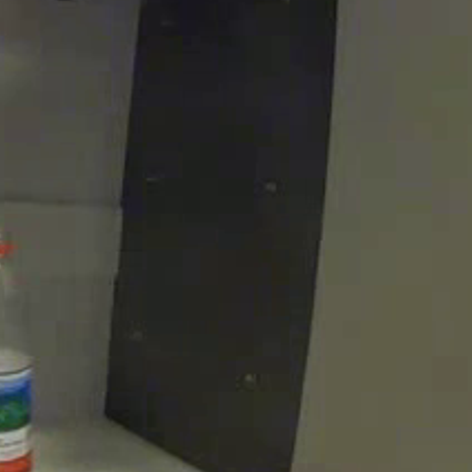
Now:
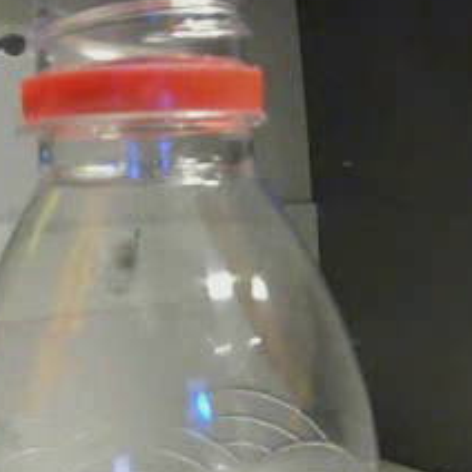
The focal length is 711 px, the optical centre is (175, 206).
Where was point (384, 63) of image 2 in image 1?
[192, 91]
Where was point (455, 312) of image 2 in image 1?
[212, 317]
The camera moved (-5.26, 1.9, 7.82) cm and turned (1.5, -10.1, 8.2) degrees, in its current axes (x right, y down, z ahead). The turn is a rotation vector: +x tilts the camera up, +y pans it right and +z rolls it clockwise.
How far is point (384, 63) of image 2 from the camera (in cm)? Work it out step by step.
In image 1: (192, 91)
Lens distortion: too large to triangulate
Depth by eye ≈ 51.4 cm
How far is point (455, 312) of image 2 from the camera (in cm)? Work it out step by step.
In image 1: (212, 317)
Lens distortion: too large to triangulate
Depth by eye ≈ 46.2 cm
